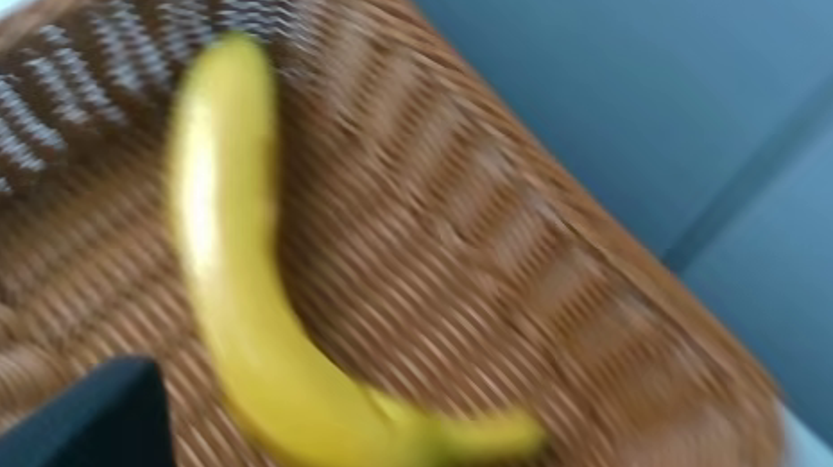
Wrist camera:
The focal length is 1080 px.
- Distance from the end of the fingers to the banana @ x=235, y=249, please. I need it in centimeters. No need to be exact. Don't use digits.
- Twenty-seven centimetres
